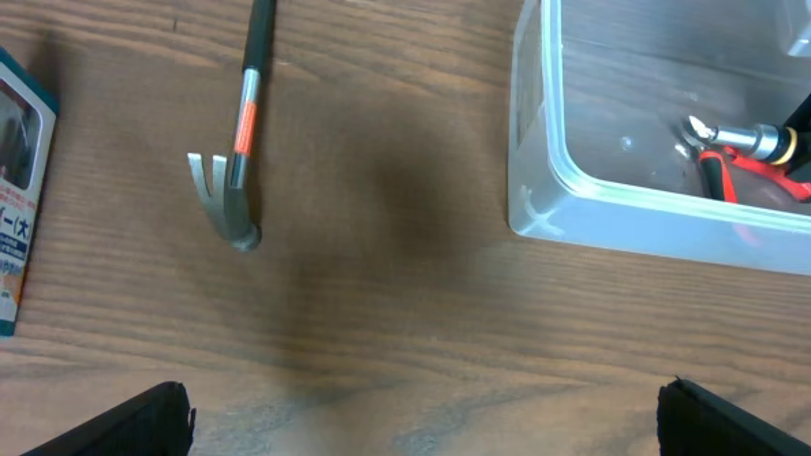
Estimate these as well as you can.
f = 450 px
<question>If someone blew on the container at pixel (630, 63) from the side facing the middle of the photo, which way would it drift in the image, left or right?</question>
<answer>right</answer>
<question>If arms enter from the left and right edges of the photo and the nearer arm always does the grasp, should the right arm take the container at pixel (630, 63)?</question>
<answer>yes</answer>
